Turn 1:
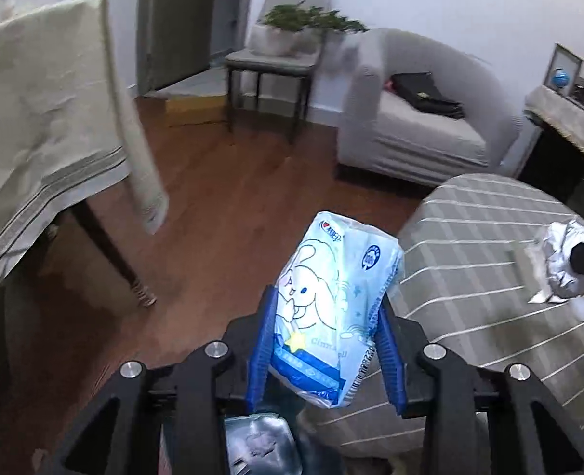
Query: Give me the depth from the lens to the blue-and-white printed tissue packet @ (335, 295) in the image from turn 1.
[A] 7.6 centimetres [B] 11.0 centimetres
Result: [B]
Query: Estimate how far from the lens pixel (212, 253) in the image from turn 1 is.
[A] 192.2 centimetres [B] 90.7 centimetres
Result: [B]
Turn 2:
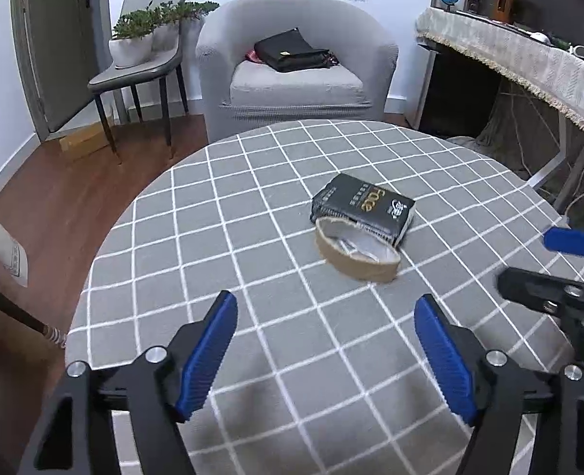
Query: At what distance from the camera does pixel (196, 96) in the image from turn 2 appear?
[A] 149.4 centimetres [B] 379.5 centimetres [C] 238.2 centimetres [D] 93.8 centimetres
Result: [A]
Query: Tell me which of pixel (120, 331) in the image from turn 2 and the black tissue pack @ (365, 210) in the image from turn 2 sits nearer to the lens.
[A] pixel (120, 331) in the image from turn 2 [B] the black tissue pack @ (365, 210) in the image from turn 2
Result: [A]
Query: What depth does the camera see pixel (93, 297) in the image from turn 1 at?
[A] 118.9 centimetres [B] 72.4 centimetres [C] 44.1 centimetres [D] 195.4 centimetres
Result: [B]
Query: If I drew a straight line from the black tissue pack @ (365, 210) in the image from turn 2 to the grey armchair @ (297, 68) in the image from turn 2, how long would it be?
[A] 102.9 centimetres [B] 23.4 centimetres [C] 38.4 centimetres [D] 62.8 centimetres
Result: [A]
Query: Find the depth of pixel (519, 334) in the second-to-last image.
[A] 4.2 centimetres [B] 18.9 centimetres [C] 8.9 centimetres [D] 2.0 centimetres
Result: [B]
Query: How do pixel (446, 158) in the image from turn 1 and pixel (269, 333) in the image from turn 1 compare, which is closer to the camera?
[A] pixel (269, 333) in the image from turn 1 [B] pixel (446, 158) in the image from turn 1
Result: [A]
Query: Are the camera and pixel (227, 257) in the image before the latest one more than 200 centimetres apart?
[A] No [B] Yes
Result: [A]
